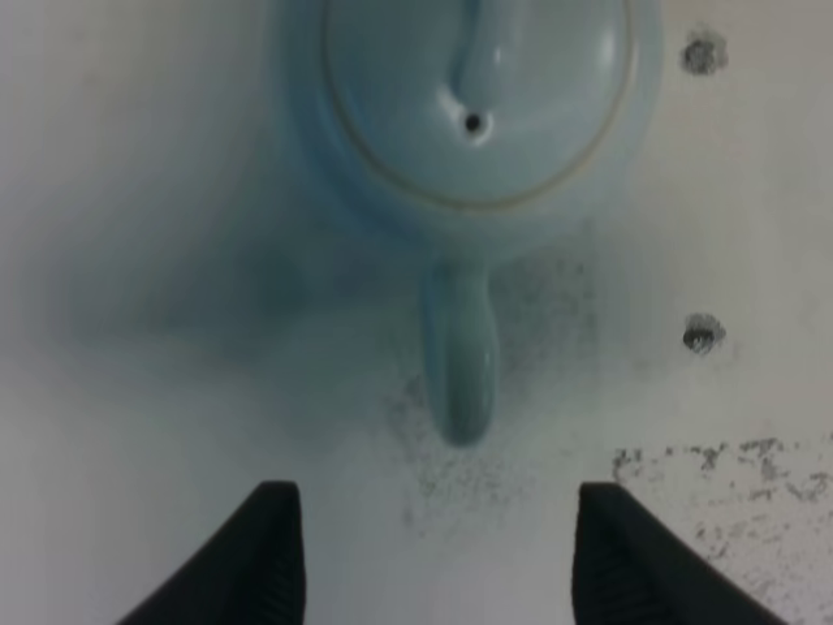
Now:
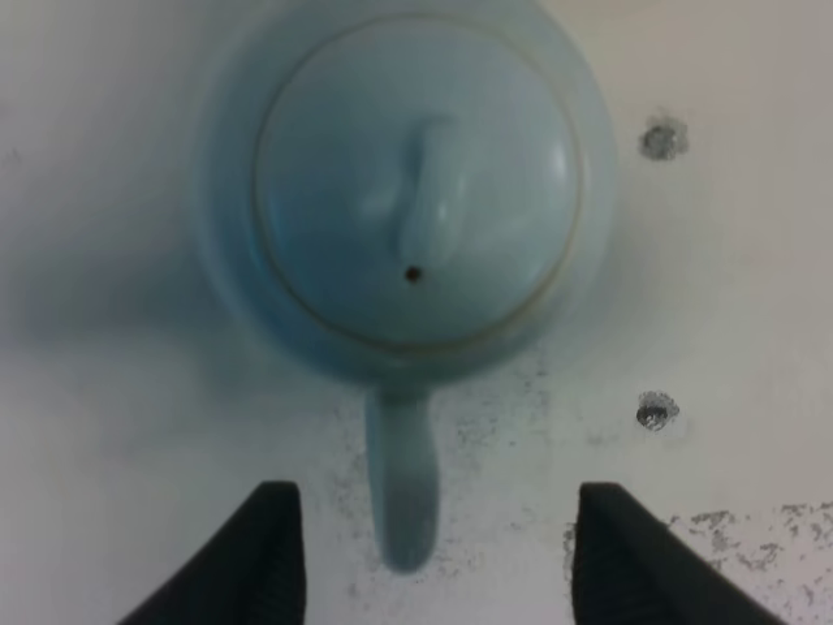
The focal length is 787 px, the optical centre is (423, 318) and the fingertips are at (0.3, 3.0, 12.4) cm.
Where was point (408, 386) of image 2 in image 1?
[464, 252]
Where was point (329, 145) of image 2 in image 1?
out of view
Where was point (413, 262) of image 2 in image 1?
[471, 109]
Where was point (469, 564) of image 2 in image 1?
[519, 491]
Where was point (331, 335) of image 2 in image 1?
[393, 193]
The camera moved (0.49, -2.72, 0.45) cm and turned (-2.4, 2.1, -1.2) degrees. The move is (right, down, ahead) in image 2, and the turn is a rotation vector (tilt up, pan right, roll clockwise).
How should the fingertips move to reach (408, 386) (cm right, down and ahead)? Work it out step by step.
In image 1: (464, 252)
Lens distortion: small
With the camera's turn undone = (464, 252) rotated by (2.4, -2.1, 1.2) degrees = (437, 219)
Disparity in y = 219 - 386 = -167 px
Pixels from centre = 219 - 318 = -99 px
Depth = (focal length · move down - pixels from centre · move ahead) / disparity = (787 · (-2.72) - (-99) · 0.45) / (-167) = (-2140.64 - (-44.55)) / (-167) = -2096.09 / (-167) = 12.6 cm
Right of the camera = (x - centre x) · depth / focal length = (408 - 423) · 12.6 / 787 = -0.2 cm
Down from the camera = (y - centre y) · depth / focal length = (386 - 318) · 12.6 / 787 = 1.1 cm
Offset = (right, down, depth) - fingertips = (-0.2, 1.1, 12.6) - (0.3, 3.0, 12.4) = (-0.5, -1.9, 0.2) cm
Between the fingers? maybe
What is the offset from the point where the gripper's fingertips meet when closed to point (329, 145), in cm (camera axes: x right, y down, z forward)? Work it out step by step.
In image 1: out of view, so can't triangulate
Estimated depth ≈ 10.8 cm
Right of the camera = (x - centre x) · depth / focal length = (329 - 423) · 10.8 / 787 = -1.3 cm
Down from the camera = (y - centre y) · depth / focal length = (145 - 318) · 10.8 / 787 = -2.4 cm
Offset = (right, down, depth) - fingertips = (-1.3, -2.4, 10.8) - (0.3, 3.0, 12.4) = (-1.6, -5.4, -1.6) cm
Between the fingers? no
